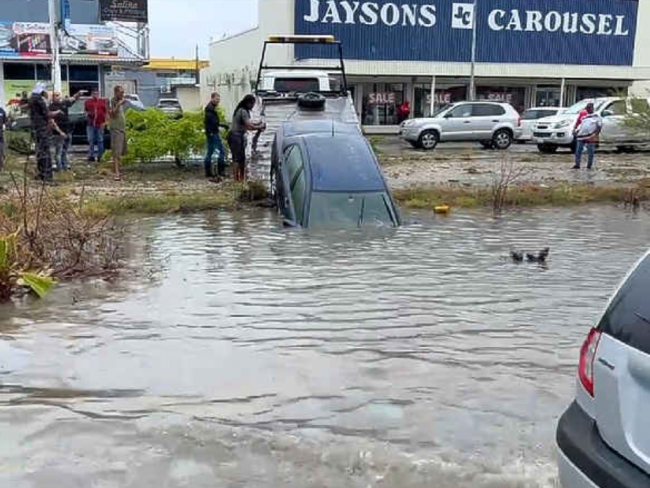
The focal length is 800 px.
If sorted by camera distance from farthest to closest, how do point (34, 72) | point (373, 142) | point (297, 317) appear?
1. point (34, 72)
2. point (373, 142)
3. point (297, 317)

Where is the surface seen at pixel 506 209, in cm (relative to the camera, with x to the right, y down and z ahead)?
(304, -58, 1338)

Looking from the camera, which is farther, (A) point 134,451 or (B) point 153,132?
(B) point 153,132

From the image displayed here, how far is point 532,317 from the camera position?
6.71 m

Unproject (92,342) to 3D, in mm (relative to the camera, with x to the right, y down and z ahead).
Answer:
(-1692, 717, 5765)

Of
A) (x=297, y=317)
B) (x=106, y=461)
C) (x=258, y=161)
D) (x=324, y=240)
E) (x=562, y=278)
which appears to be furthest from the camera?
(x=258, y=161)

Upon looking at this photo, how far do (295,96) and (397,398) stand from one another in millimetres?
12070

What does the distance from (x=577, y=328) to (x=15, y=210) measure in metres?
5.73

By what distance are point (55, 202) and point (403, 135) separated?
20.1 m

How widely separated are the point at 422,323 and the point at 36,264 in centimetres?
371

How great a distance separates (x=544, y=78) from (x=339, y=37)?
35.0 feet

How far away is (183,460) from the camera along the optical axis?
13.0 ft

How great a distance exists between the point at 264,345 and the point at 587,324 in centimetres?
270

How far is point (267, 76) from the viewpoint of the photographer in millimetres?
18021

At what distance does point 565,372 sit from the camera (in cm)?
541

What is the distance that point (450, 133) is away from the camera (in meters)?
26.9

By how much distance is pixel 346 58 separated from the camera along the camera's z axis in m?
36.0

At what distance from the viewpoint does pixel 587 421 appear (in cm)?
298

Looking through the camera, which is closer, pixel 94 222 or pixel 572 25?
pixel 94 222

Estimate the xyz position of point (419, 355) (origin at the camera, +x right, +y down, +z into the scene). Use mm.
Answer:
(671, 784, 5638)

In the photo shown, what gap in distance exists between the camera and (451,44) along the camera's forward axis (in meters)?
37.9

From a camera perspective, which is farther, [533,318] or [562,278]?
[562,278]

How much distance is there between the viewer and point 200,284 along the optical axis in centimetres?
765
